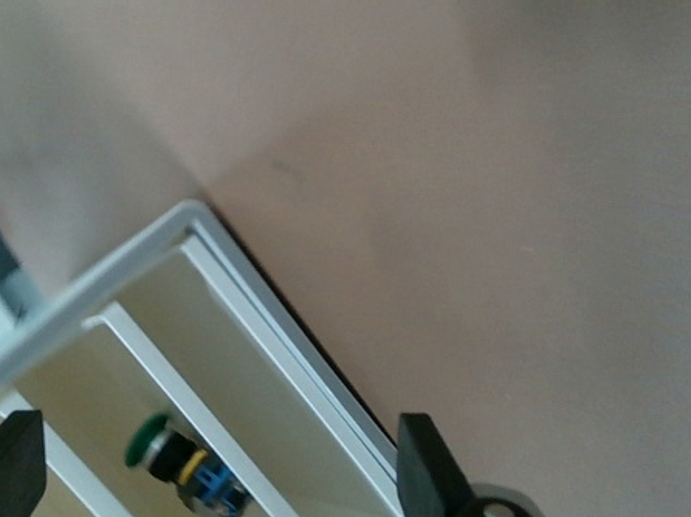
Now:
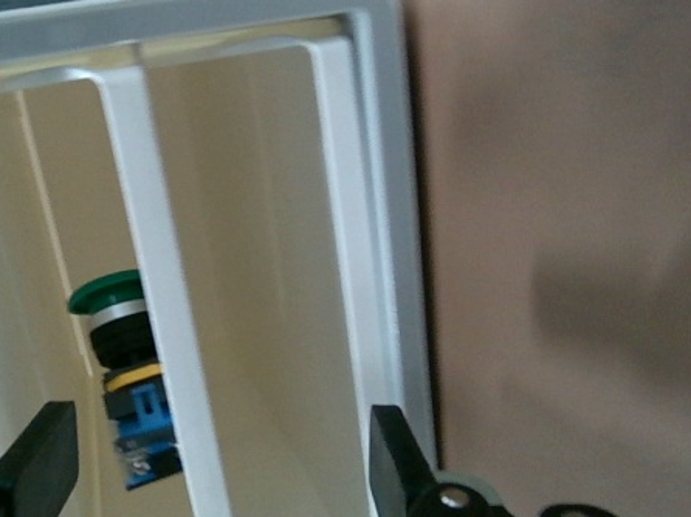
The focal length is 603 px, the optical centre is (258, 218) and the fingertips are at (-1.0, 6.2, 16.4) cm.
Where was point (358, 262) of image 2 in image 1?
[270, 341]
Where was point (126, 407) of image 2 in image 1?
[197, 485]
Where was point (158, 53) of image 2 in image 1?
[120, 288]
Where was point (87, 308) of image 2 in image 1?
[137, 458]
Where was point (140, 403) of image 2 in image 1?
[202, 478]
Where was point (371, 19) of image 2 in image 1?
[199, 220]
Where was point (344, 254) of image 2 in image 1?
[257, 337]
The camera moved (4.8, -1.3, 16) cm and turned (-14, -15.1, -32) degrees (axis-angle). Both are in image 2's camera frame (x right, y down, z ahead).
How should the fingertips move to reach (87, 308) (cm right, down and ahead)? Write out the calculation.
In image 1: (137, 458)
Lens distortion: small
Without the rotation = (137, 458) rotated by (14, 15.1, 32) degrees = (232, 251)
Disparity in x = 232 - 87 = 145 px
Pixels from centre = 232 - 258 = -26 px
Depth = (focal length * move right - pixels from centre * move ahead) / disparity = (603 * 4.8 - (-26) * 16) / 145 = (2894.4 - (-416)) / 145 = 3310.4 / 145 = 22.8 cm
Right of the camera = (x - centre x) * depth / focal length = (87 - 258) * 22.8 / 603 = -6.5 cm
Down from the camera = (y - centre y) * depth / focal length = (308 - 218) * 22.8 / 603 = 3.4 cm
From the fingertips = (right, down, depth) - fingertips = (-6.5, 3.4, 22.8) - (-1.0, 6.2, 16.4) = (-5.5, -2.8, 6.4) cm
Between the fingers? no
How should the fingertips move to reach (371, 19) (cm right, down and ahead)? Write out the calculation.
In image 1: (199, 220)
Lens distortion: small
Without the rotation = (199, 220) rotated by (14, 15.1, 32) degrees = (402, 88)
Disparity in y = 88 - 19 = 69 px
Pixels from centre = 88 - 218 = -130 px
Depth = (focal length * move down - pixels from centre * move ahead) / disparity = (603 * (-1.3) - (-130) * 16) / 69 = (-783.9 - (-2080)) / 69 = 1296.1 / 69 = 18.8 cm
Right of the camera = (x - centre x) * depth / focal length = (371 - 258) * 18.8 / 603 = 3.5 cm
Down from the camera = (y - centre y) * depth / focal length = (19 - 218) * 18.8 / 603 = -6.2 cm
From the fingertips = (right, down, depth) - fingertips = (3.5, -6.2, 18.8) - (-1.0, 6.2, 16.4) = (4.5, -12.4, 2.4) cm
Between the fingers? no
